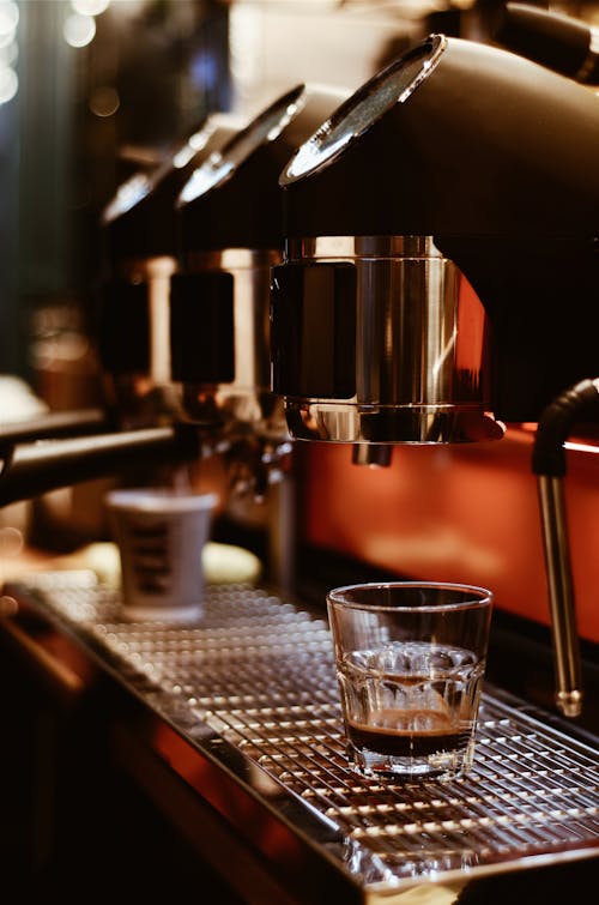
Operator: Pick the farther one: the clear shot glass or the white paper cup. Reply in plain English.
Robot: In this photo, of the clear shot glass and the white paper cup, the more distant one is the white paper cup.
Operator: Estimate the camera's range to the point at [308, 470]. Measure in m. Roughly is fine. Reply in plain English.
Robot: From the viewpoint of this photo, the point at [308, 470] is 1.5 metres away.
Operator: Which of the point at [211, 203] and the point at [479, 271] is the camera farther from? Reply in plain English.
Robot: Ranking the point at [211, 203] and the point at [479, 271] by depth, the farther comes out as the point at [211, 203].
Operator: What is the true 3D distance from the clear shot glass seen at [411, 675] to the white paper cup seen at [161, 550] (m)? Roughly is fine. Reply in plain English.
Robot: The Euclidean distance from the clear shot glass seen at [411, 675] to the white paper cup seen at [161, 550] measures 0.4 metres.
